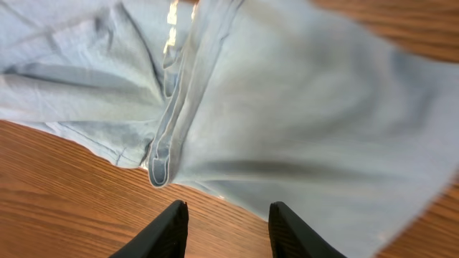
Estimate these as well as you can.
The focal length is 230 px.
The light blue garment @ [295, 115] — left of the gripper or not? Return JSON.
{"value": false}
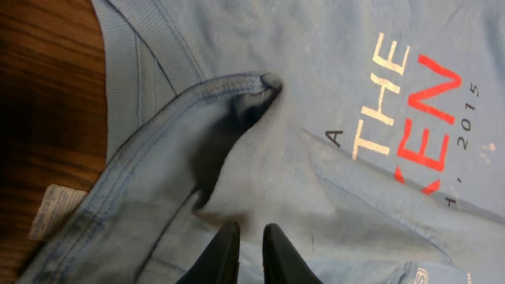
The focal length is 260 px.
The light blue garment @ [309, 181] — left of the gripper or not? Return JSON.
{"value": false}
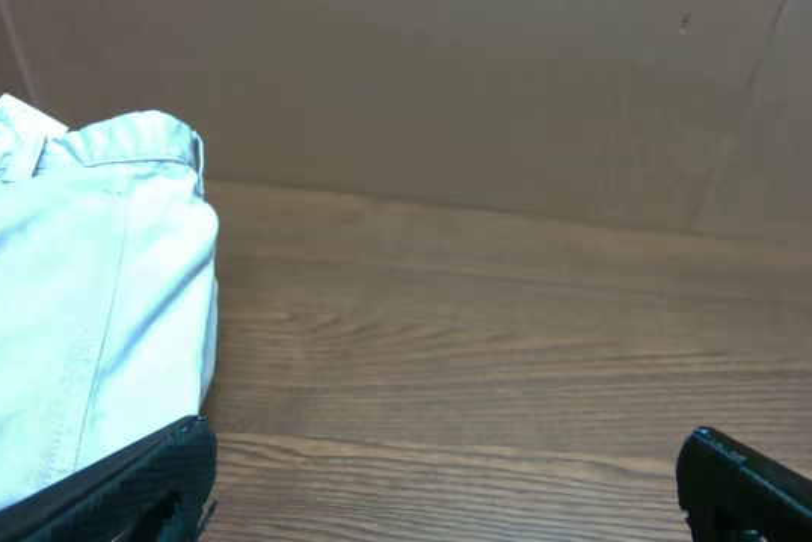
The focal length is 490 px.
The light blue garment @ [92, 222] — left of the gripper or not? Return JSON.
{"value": true}
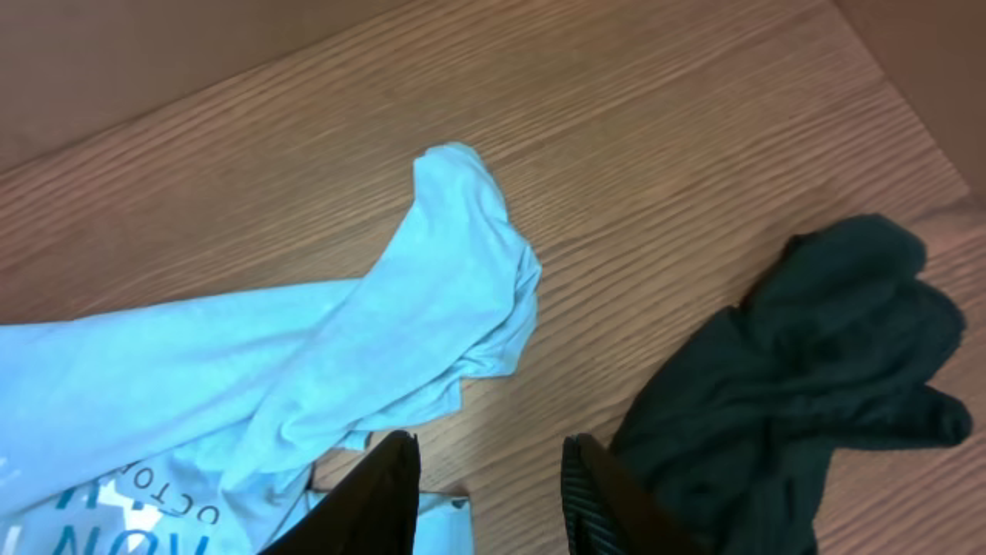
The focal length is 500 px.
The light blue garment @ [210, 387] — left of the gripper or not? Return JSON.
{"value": true}
